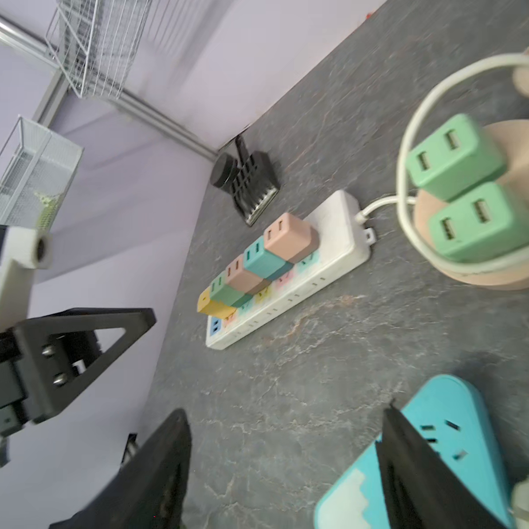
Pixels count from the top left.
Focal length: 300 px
Question: A laser rangefinder at the camera fires one pulse that strikes both the white power strip and the green plug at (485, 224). Does the reflection off the white power strip come back later?
Answer: Yes

Question: Of two statements, 'the white power strip is left of the centre' and 'the white power strip is right of the centre', which is false, the first or the second?
Answer: The first

Question: If the green plug is dragged toward the white power strip, which side of the green plug leads, right or left?
Answer: Left

Question: If a radar at the camera scanned the scene, which of the green plug or the white power strip would give the longer echo delay?
Answer: The white power strip

Question: Which way does the green plug travel if it's shoved inward, toward the photo's middle, left or right?
Answer: Left

